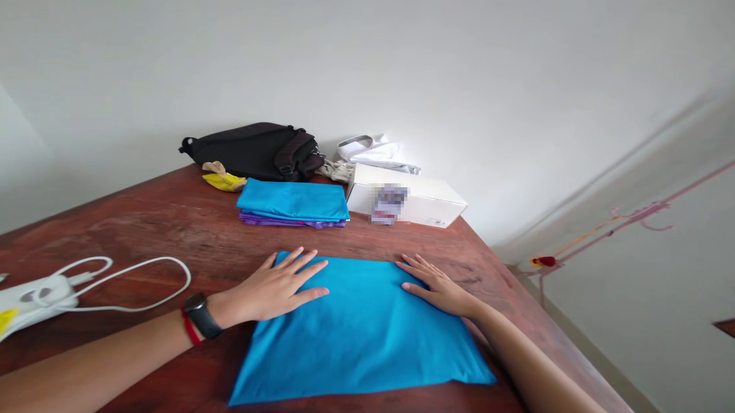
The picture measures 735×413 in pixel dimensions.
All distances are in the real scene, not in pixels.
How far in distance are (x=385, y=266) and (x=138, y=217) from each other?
548mm

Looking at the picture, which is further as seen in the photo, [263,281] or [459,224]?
[459,224]

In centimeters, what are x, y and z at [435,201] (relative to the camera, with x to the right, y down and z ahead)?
(19.0, -2.0, 58.6)

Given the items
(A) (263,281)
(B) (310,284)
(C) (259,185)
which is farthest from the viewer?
(C) (259,185)

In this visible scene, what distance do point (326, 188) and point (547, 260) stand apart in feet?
4.945

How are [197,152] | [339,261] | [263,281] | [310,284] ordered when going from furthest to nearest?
[197,152] > [339,261] > [310,284] > [263,281]

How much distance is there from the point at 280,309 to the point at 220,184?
0.474 m

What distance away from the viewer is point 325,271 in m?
0.380

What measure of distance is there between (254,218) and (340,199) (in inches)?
8.31

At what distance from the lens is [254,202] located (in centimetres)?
39.9

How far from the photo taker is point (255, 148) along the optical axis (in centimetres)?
64.5

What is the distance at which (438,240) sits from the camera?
602mm

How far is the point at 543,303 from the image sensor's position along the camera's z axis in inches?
55.99

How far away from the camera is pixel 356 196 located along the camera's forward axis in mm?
581

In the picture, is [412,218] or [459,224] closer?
[412,218]

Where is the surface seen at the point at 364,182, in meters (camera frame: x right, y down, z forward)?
(-0.011, -0.088, 0.566)

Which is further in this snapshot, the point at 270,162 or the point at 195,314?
the point at 270,162

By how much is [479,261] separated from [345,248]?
36.8 centimetres

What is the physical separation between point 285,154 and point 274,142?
0.086 m

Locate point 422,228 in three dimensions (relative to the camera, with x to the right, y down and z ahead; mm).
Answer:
(164, 89, 636)

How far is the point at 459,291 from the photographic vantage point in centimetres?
37.8

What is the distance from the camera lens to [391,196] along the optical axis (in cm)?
55.4

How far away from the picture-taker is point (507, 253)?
5.370 feet
